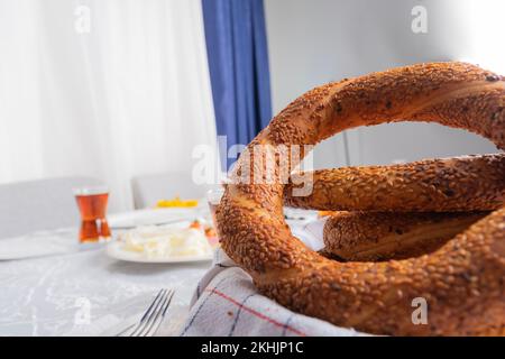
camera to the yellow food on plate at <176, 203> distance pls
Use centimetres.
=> 158.2 cm
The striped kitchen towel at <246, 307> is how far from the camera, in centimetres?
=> 65.1 cm
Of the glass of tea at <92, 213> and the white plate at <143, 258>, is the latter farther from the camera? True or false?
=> false
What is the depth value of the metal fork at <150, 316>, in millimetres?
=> 771 mm
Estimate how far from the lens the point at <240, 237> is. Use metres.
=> 0.687 m
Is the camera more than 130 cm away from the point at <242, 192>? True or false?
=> false
